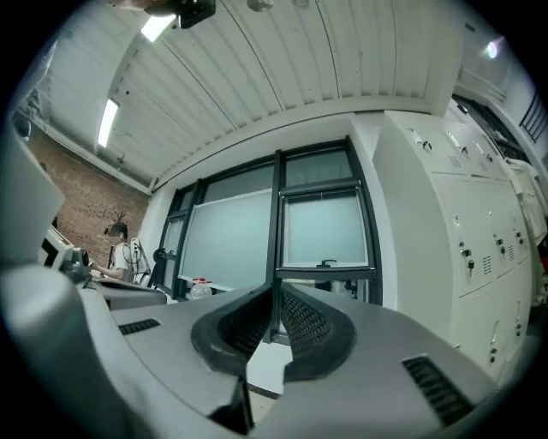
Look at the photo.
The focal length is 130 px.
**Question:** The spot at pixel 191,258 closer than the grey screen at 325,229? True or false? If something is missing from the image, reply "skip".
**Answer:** false

